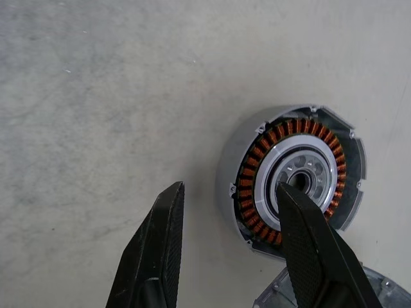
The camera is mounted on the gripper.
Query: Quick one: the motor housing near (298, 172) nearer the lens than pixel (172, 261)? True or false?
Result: False.
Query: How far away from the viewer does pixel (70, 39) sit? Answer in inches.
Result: 4.3
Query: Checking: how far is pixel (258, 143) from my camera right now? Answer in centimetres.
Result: 12.8
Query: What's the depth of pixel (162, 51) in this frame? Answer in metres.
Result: 0.124
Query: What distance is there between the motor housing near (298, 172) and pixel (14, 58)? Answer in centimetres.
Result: 14.1
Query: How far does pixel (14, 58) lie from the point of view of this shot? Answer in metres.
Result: 0.101
